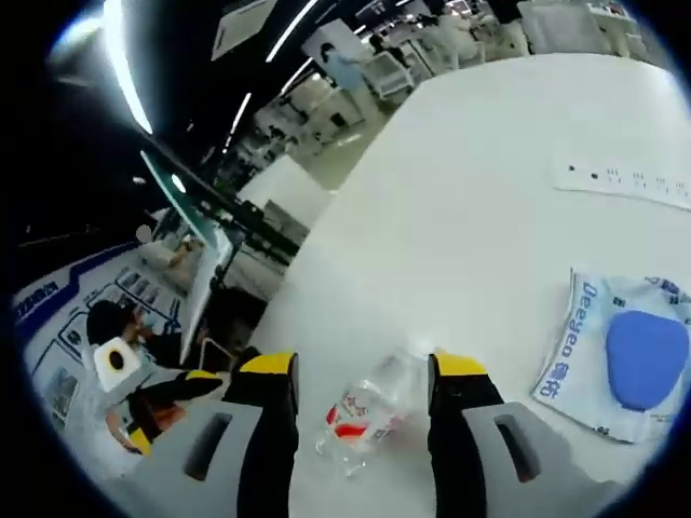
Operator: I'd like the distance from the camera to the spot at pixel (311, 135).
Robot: 4.119 m from the camera.
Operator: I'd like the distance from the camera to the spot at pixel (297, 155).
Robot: 4.305 m from the camera.
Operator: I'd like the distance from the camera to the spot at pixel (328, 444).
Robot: 0.193 m from the camera.
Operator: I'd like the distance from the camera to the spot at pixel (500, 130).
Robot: 0.281 m from the camera.
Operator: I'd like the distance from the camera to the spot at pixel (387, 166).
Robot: 0.449 m from the camera.
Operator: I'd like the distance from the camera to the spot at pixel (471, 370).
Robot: 0.081 m from the camera.
